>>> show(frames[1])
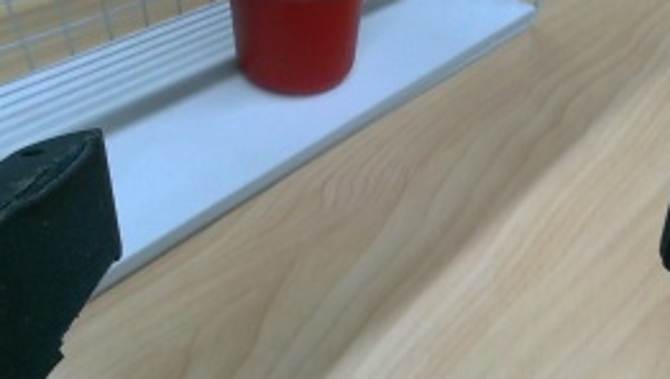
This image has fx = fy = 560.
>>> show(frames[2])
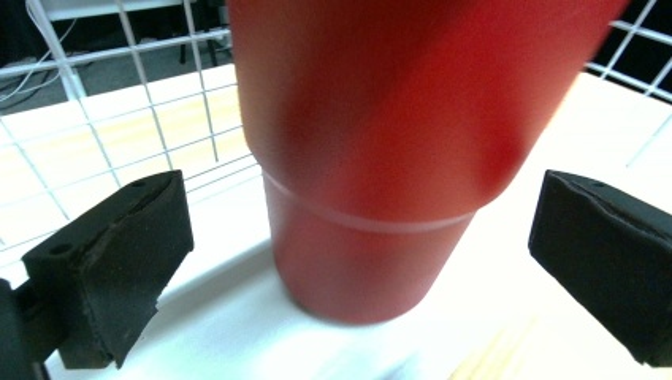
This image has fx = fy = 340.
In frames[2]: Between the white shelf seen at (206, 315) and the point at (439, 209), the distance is 10.9 cm.
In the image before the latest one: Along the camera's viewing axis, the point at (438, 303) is 24.7 cm out.
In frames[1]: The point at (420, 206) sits 28.6 cm from the camera.
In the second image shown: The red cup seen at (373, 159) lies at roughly 7.2 cm from the camera.
